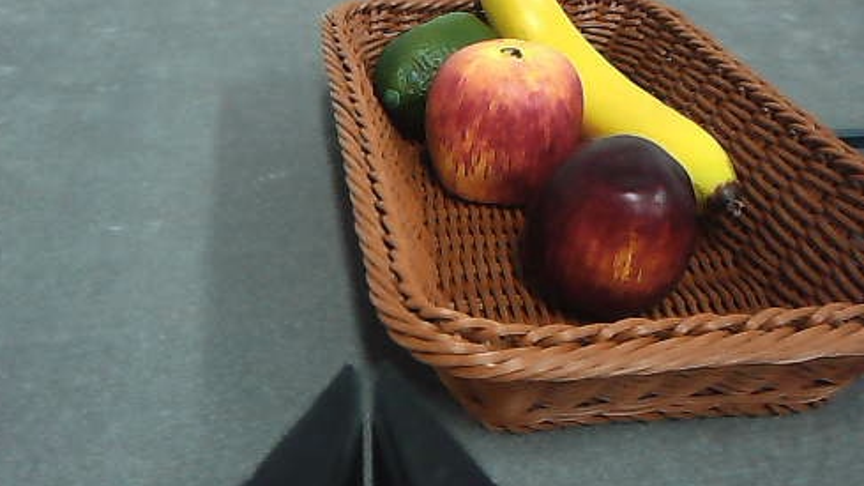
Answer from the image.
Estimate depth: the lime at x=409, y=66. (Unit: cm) 39.9
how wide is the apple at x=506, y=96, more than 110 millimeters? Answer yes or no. no
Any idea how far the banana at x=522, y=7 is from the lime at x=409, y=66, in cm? 6.9
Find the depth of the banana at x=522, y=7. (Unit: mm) 414
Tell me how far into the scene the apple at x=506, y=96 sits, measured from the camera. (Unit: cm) 33.2
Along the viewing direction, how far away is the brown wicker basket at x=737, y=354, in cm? 22.1
